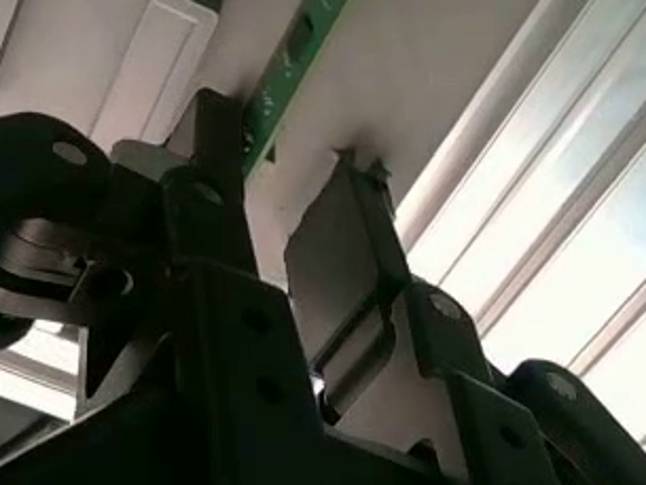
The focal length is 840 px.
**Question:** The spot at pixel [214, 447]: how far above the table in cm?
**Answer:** 16.2

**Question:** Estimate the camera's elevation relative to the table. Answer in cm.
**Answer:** 21.4

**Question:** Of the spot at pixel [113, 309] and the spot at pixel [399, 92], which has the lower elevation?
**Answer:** spot at pixel [399, 92]

